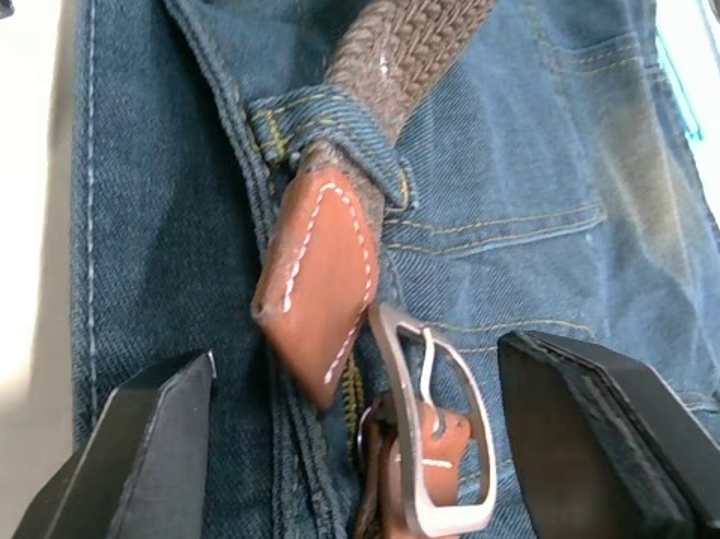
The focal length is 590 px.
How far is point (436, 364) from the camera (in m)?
0.129
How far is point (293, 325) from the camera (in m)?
0.098
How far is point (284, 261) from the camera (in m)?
0.101
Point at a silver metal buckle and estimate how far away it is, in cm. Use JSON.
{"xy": [430, 520], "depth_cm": 10.1}
